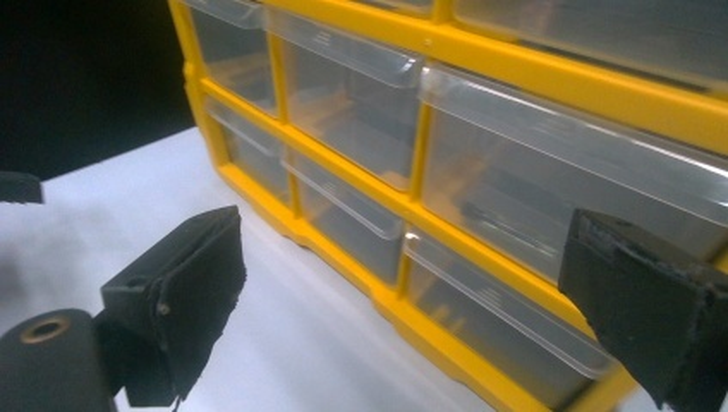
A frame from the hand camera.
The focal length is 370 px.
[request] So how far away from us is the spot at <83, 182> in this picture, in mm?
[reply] 410 mm
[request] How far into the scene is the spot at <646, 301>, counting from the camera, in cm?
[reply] 6.8 cm
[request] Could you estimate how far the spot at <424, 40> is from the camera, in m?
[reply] 0.153 m
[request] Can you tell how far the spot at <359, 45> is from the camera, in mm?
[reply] 178 mm
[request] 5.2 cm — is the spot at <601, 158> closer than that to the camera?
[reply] nope
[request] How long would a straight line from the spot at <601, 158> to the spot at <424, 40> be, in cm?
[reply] 8.1 cm
